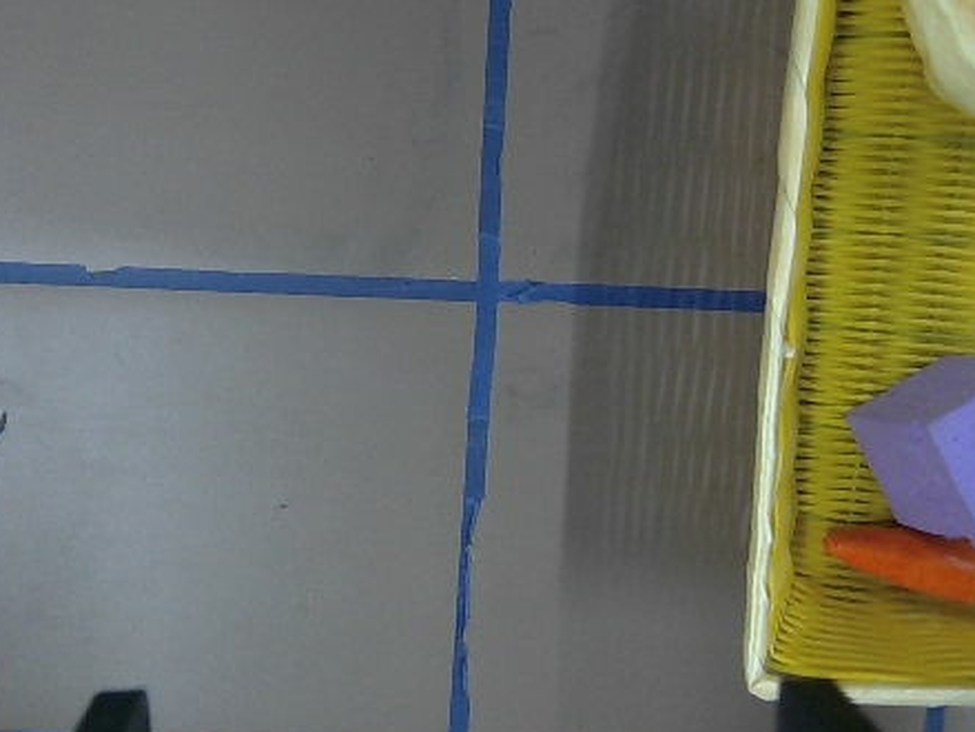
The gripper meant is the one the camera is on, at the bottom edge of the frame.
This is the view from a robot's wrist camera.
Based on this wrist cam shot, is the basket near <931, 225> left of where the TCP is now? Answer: no
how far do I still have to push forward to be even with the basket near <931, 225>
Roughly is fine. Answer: It's 32 centimetres.
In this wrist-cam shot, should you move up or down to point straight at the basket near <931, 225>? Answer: I'd say up.
